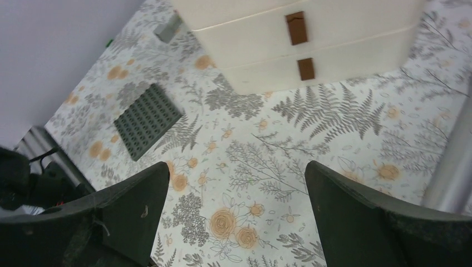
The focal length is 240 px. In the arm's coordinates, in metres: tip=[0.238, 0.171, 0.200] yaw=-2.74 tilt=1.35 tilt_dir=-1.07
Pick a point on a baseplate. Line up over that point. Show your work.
Baseplate: at (151, 115)
Where the gripper would land: (299, 211)
Offset right in the picture ≈ -0.272 m
Offset up in the picture ≈ 0.204 m
Picture right, in the arm's axes = (cos(yaw), sin(yaw)) = (cos(-2.74), sin(-2.74)) = (-0.920, -0.391)
Picture up, in the arm's axes = (-sin(yaw), cos(yaw)) = (0.391, -0.920)
Move = offset right * picture right + offset up * picture up = -0.272 * (-0.920, -0.391) + 0.204 * (0.391, -0.920) = (0.330, -0.081) m
Target = tip + move = (0.238, 0.171) + (0.330, -0.081) = (0.568, 0.090) m
Length of the move = sqrt(0.330^2 + (-0.081)^2) = 0.340 m
Already lined up (within 0.02 m)? 0.340 >= 0.02, so no
